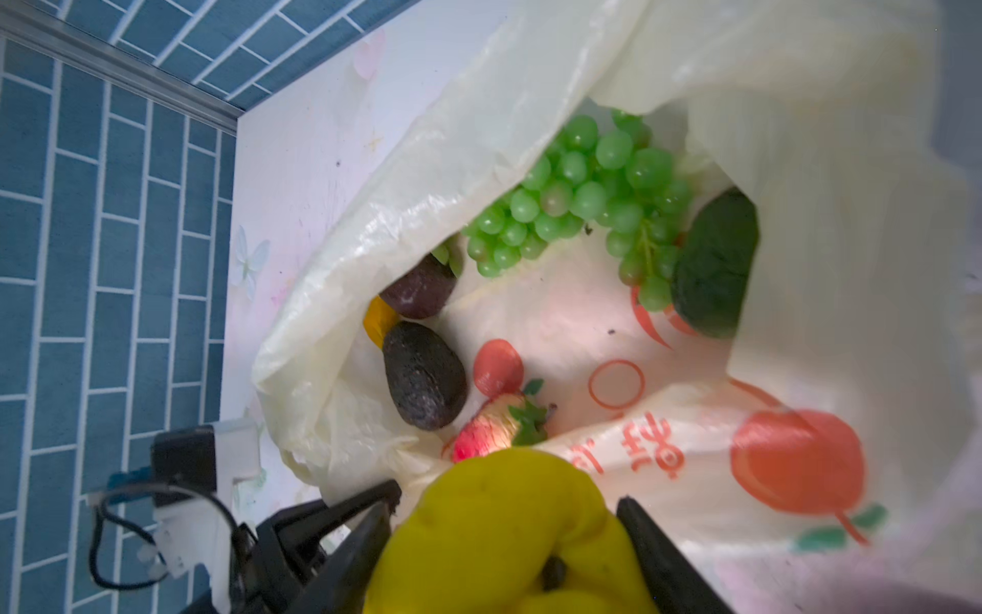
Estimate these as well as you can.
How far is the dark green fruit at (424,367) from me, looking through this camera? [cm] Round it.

~25 centimeters

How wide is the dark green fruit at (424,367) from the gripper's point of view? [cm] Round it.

~6 centimeters

